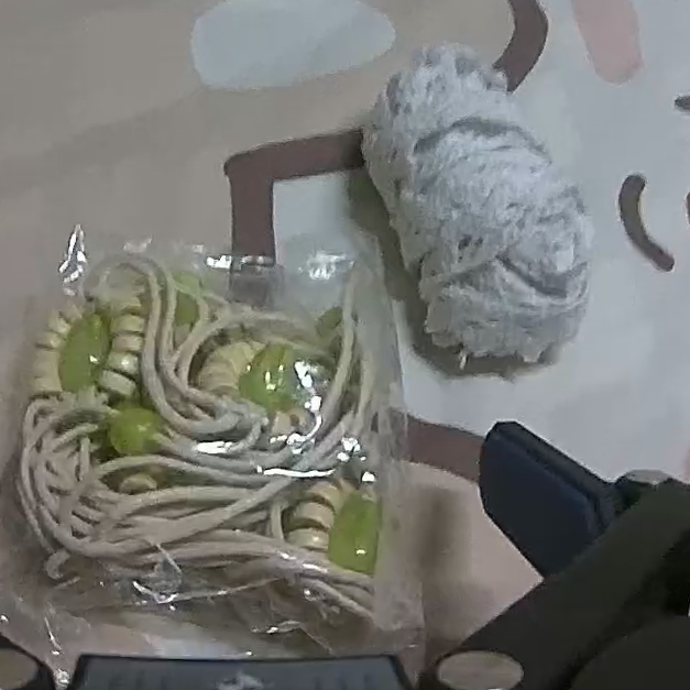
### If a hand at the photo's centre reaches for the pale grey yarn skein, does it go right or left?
right

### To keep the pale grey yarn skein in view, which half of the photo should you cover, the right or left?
left

